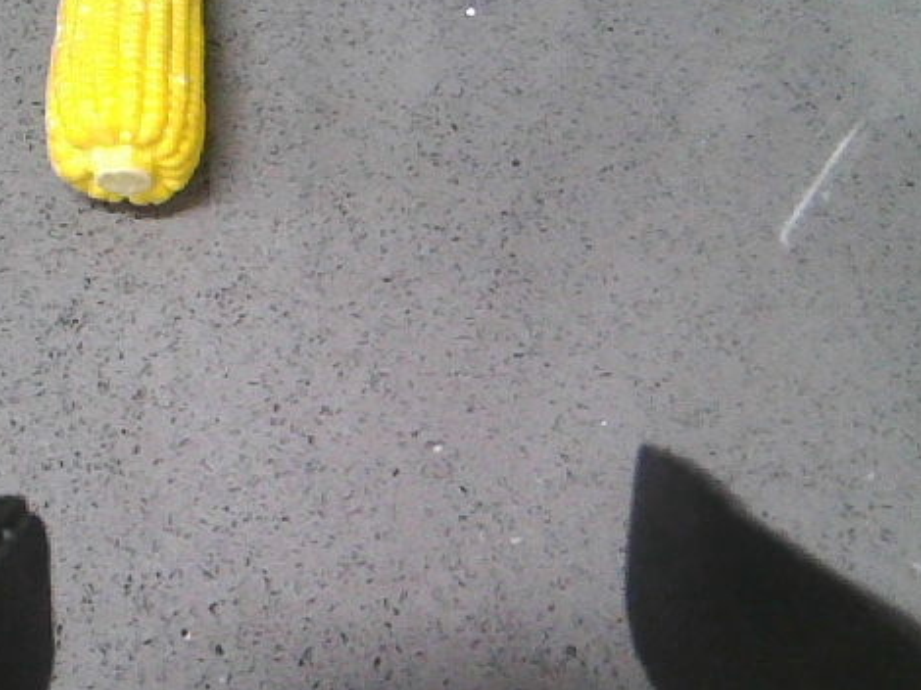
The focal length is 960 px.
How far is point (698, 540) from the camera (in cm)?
9.8
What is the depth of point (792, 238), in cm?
34.5
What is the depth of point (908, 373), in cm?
31.7
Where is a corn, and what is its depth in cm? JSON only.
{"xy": [126, 26], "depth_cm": 31.7}
